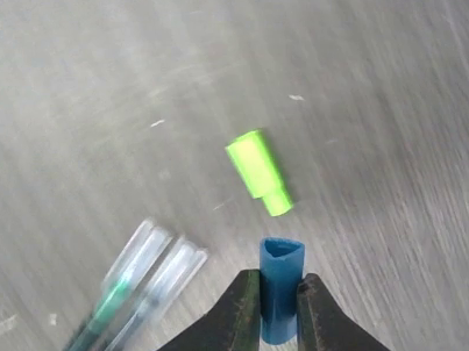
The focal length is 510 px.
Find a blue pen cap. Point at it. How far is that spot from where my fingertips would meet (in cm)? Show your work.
Where the fingertips would meet: pixel (275, 283), depth ≈ 14.9 cm
Blue pen cap: pixel (283, 251), depth ≈ 14.7 cm
Ahead = object depth − fingertip depth = 14.7 − 14.9 = -0.2 cm
Right of the fingertips ≈ 0.2 cm
Down from the fingertips ≈ -0.9 cm
Distance = √(ahead² + right² + down²) = √((-0.2)² + 0.2² + (-0.9)²) = 0.9 cm
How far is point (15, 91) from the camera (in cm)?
20.2
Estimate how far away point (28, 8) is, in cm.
19.2
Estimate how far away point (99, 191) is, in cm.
21.6
